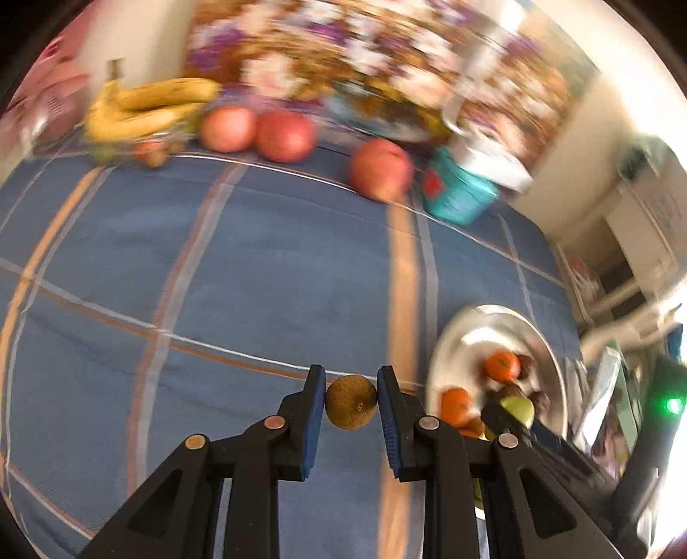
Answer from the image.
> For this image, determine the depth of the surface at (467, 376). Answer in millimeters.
246 millimeters or so.
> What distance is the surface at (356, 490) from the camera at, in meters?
The surface at (356, 490) sits about 0.17 meters away.
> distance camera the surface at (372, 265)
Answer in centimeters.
The surface at (372, 265) sits about 26 centimeters away.
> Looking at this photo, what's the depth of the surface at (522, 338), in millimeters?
Roughly 278 millimeters from the viewpoint.
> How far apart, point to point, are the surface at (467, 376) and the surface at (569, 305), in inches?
~15 inches
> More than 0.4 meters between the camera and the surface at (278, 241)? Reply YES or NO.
NO.
